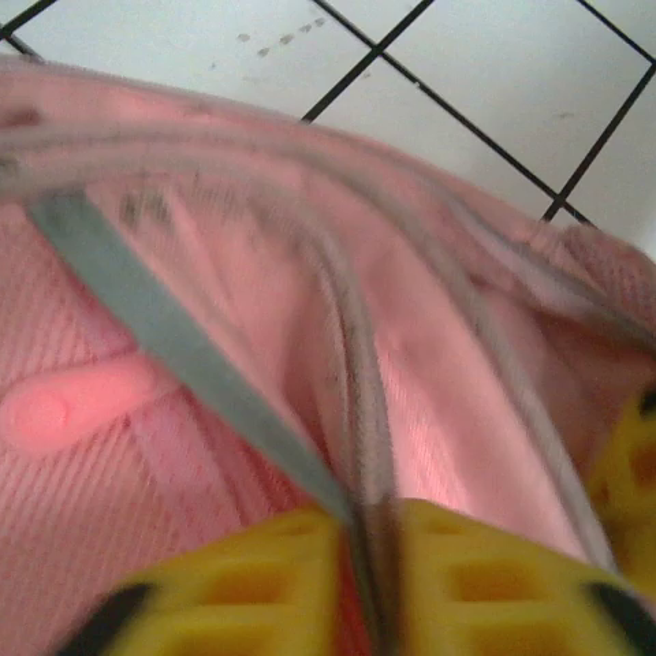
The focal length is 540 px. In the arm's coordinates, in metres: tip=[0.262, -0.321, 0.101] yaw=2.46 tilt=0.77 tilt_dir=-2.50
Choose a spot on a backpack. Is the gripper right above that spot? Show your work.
Backpack: at (88, 343)
Spot straight below the gripper: (366, 528)
Offset right in the picture ≈ -0.062 m
Offset up in the picture ≈ 0.042 m
Picture right, in the arm's axes = (cos(yaw), sin(yaw)) = (cos(2.46), sin(2.46)) = (-0.777, 0.630)
Picture up, in the arm's axes = (-sin(yaw), cos(yaw)) = (-0.630, -0.777)
Move = offset right · picture right + offset up · picture up = -0.062 · (-0.777, 0.630) + 0.042 · (-0.630, -0.777) = (0.022, -0.072) m
Goal = tip + move = (0.262, -0.321) + (0.022, -0.072) = (0.284, -0.393) m
Length of the move = √(0.022² + (-0.072)²) = 0.075 m
Lined up (within 0.02 m)? 0.075 ≥ 0.02, so no
